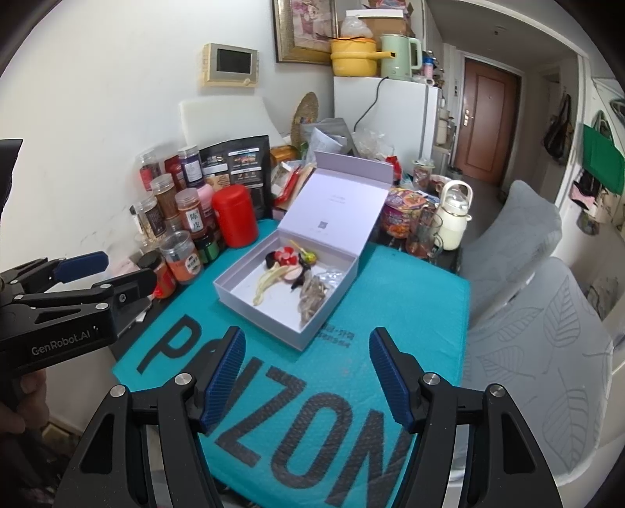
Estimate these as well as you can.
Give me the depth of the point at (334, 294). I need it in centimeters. 44.8 cm or so.
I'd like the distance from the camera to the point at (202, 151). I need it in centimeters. Maybe 57.4 cm.
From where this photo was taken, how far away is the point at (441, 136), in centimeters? I'd estimate 137.9 cm.
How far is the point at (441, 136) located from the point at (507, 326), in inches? Roughly 61.9 in in a straight line.
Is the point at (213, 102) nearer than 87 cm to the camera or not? Yes
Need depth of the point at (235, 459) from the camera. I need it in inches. About 10.4 in.
